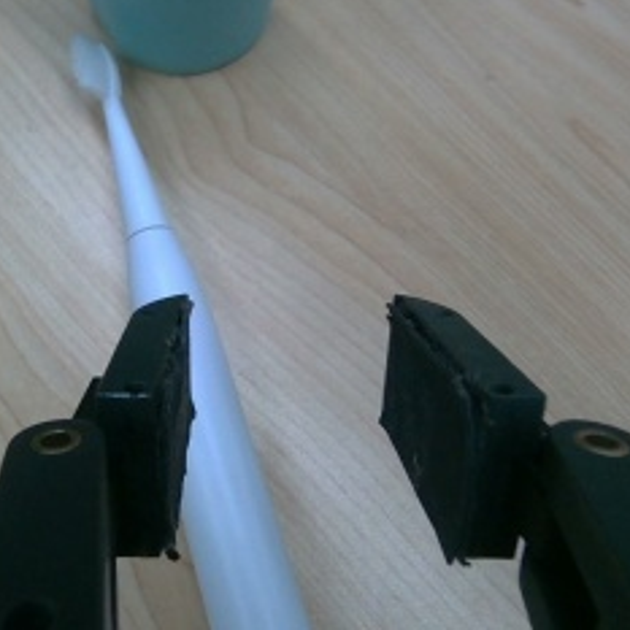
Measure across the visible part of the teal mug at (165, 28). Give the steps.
Real size ≈ 6.0 cm
Edges: (104, 28), (263, 28)
Apparent size = 263 - 104 = 159 px
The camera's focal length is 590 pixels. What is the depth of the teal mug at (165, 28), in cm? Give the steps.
Distance = focal length × real size / apparent size = 590 × 6.0 / 159 = 22.3 cm
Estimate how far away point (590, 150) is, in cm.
22.7
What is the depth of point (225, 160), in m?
0.216
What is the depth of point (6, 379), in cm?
18.5
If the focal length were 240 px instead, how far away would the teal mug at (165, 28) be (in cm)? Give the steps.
Distance = focal length × real size / apparent size = 240 × 6.0 / 159 = 9.1 cm
